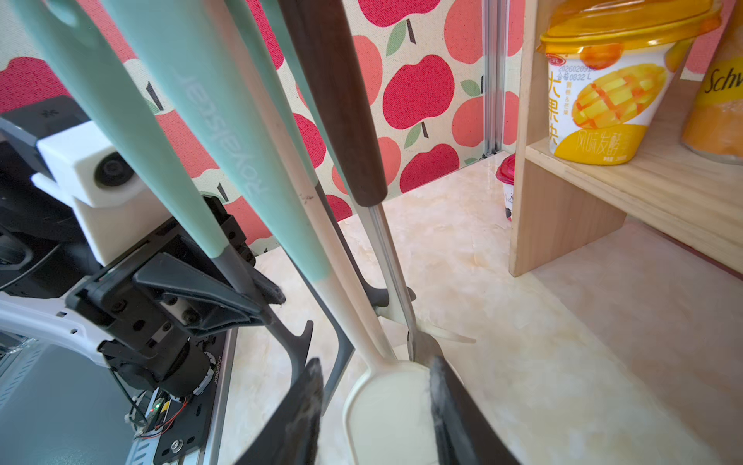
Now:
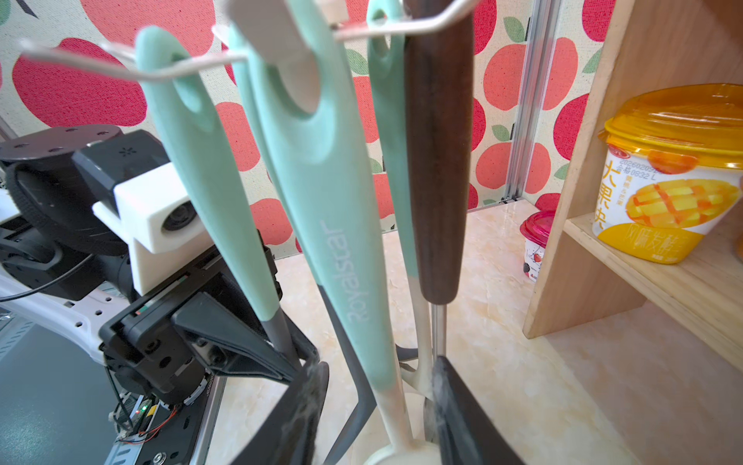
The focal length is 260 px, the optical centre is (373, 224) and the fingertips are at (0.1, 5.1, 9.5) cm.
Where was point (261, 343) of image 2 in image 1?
[222, 287]
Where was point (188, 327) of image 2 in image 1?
[149, 283]
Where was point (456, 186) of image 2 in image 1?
[343, 67]
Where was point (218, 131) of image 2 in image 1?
[103, 46]
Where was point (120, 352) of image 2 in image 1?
[90, 318]
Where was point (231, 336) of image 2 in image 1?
[193, 286]
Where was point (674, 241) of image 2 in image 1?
[619, 138]
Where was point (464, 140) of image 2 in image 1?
[336, 16]
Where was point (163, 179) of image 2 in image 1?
[87, 133]
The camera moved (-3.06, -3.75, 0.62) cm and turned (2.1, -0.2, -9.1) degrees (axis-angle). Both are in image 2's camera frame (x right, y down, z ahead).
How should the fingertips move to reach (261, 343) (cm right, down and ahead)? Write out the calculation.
In image 1: (222, 287)
Lens distortion: small
Corrected for the turn = (222, 287) rotated by (-2.1, 0.2, 9.1) degrees = (213, 272)
Disparity in y = 272 - 343 = -71 px
Pixels from centre = 272 - 224 = 48 px
Depth = (focal length * move down - pixels from centre * move ahead) / disparity = (260 * (-3.75) - 48 * 0.62) / (-71) = (-975 - 29.76) / (-71) = -1004.76 / (-71) = 14.2 cm
Right of the camera ≈ -6.1 cm
Down from the camera ≈ 6.0 cm
Offset = (right, down, depth) - fingertips = (-6.1, 6.0, 14.2) - (0.1, 5.1, 9.5) = (-6.2, 0.9, 4.7) cm
Between the fingers? no
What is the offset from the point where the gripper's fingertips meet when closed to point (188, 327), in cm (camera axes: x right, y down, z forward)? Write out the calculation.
In image 1: (149, 283)
Lens distortion: small
Corrected for the turn = (149, 283) rotated by (-2.1, 0.2, 9.1) degrees = (142, 256)
Disparity in y = 256 - 327 = -71 px
Pixels from centre = 256 - 224 = 32 px
Depth = (focal length * move down - pixels from centre * move ahead) / disparity = (260 * (-3.75) - 32 * 0.62) / (-71) = (-975 - 19.84) / (-71) = -994.84 / (-71) = 14.0 cm
Right of the camera ≈ -10.0 cm
Down from the camera ≈ 5.2 cm
Offset = (right, down, depth) - fingertips = (-10.0, 5.2, 14.0) - (0.1, 5.1, 9.5) = (-10.1, 0.1, 4.5) cm
Between the fingers? no
